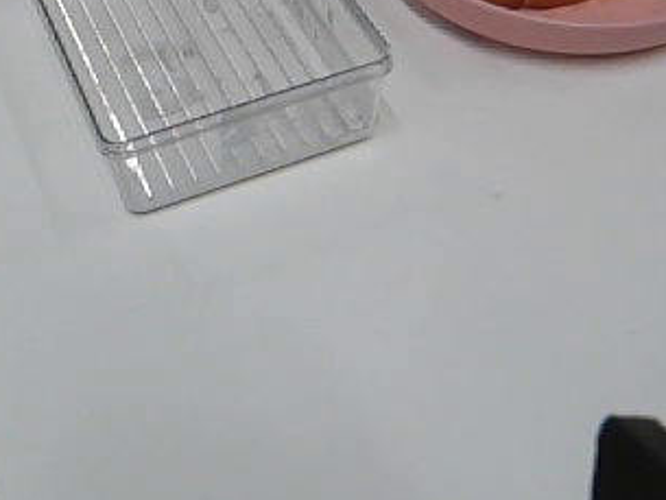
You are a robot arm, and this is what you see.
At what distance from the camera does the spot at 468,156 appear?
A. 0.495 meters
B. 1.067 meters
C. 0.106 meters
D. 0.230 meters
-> A.
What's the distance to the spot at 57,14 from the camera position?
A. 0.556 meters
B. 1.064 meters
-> A.
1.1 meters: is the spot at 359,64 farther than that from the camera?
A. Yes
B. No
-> B.
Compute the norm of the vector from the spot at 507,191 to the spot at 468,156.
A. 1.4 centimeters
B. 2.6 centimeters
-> B.
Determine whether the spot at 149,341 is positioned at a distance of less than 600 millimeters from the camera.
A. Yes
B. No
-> A.
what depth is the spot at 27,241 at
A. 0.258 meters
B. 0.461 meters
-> B.
